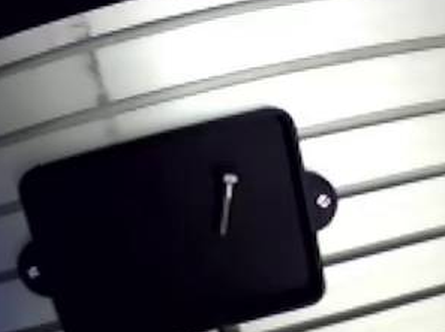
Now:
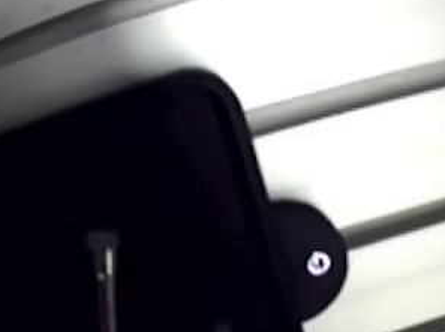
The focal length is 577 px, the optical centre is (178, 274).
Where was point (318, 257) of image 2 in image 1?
[323, 197]
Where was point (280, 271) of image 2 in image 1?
[310, 200]
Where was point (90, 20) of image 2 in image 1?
[228, 79]
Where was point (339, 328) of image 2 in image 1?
[333, 240]
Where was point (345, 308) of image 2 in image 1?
[339, 230]
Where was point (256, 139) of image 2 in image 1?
[300, 142]
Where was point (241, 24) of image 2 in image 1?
[297, 88]
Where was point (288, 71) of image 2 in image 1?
[316, 111]
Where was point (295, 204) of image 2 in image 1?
[317, 172]
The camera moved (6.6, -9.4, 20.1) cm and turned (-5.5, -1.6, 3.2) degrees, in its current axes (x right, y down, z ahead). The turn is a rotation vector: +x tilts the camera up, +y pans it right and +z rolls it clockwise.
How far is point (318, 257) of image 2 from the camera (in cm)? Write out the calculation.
Same point in image 1: (323, 197)
Lens distortion: small
With the camera's turn undone = (323, 197) rotated by (5.5, 1.6, -3.2) degrees = (337, 130)
Disparity in y = 130 − 257 = -127 px
Pixels from centre = 130 − 274 = -144 px
Depth = (focal length × move down − pixels from centre × move ahead) ÷ disparity = (577 × (-9.4) − (-144) × 20.1) ÷ (-127) = (-5423.8 − (-2894.4)) ÷ (-127) = -2529.4 ÷ (-127) = 19.9 cm
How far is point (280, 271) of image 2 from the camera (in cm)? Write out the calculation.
Same point in image 1: (310, 200)
Lens distortion: small
With the camera's turn undone = (310, 200) rotated by (5.5, 1.6, -3.2) degrees = (324, 134)
Disparity in y = 134 − 271 = -137 px
Pixels from centre = 134 − 274 = -140 px
Depth = (focal length × move down − pixels from centre × move ahead) ÷ disparity = (577 × (-9.4) − (-140) × 20.1) ÷ (-137) = (-5423.8 − (-2814)) ÷ (-137) = -2609.8 ÷ (-137) = 19.0 cm
